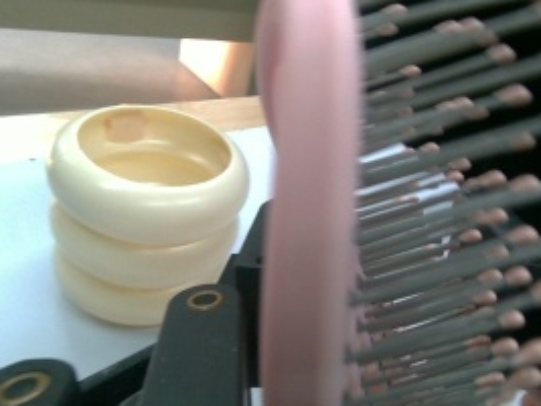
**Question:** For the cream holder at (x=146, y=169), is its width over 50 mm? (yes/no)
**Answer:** yes

